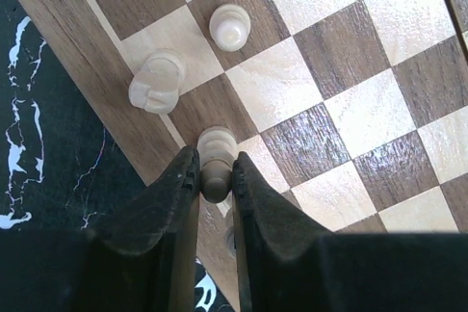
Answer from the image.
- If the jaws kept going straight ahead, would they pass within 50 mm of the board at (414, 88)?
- No
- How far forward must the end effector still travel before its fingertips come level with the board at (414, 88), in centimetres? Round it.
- Around 3 cm to go.
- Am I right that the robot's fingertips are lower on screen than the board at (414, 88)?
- Yes.
